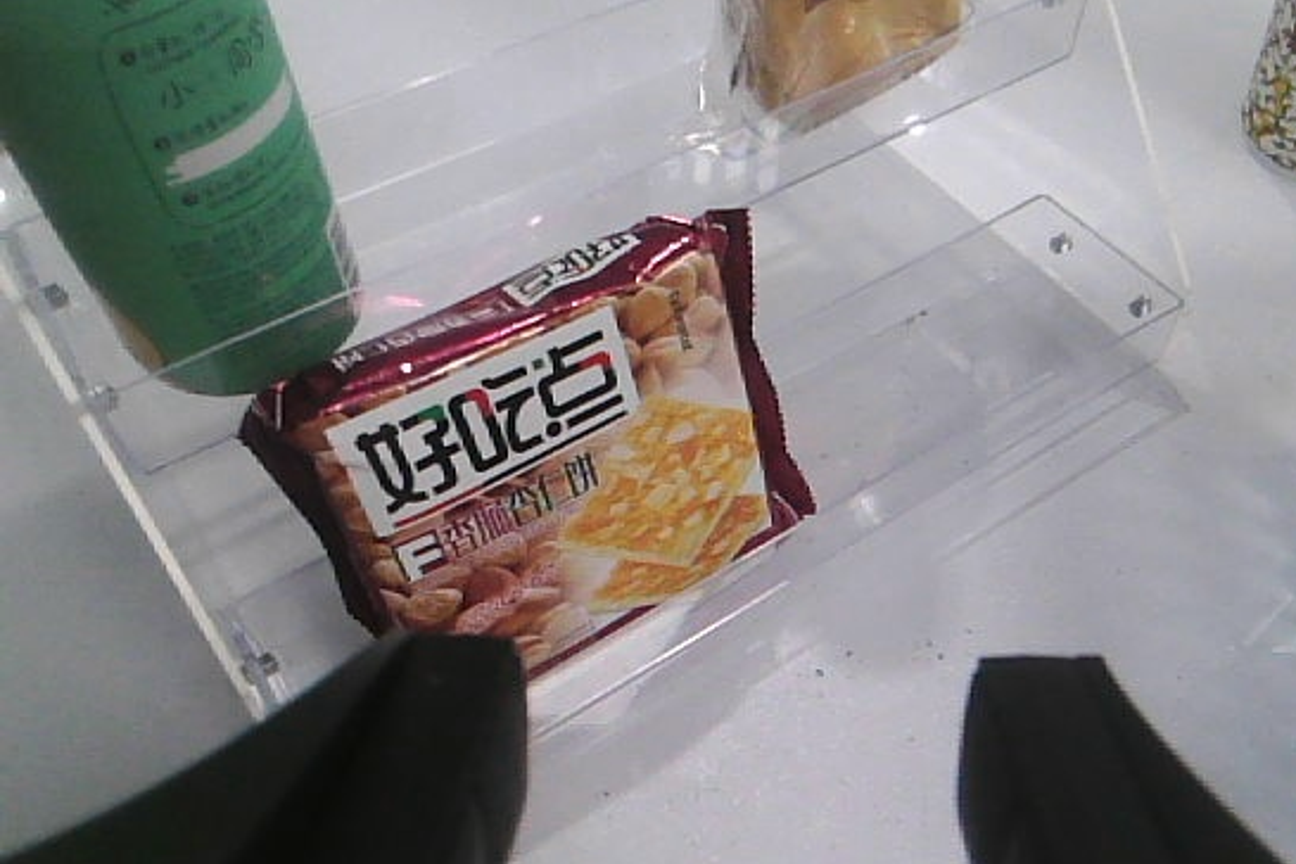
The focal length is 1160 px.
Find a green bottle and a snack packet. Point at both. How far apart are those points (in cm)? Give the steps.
Green bottle: at (155, 129), depth ≈ 25.7 cm
Snack packet: at (535, 461), depth ≈ 31.9 cm
Gap in the image plane ≈ 10.2 cm
Depth gap = 31.9 − 25.7 = 6.2 cm
Straight-line distance = √(gap in the image plane² + depth gap²) = √(10.2² + 6.2²) = 11.9 cm
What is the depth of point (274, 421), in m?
0.29
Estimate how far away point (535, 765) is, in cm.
36.4
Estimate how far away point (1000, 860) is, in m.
0.10
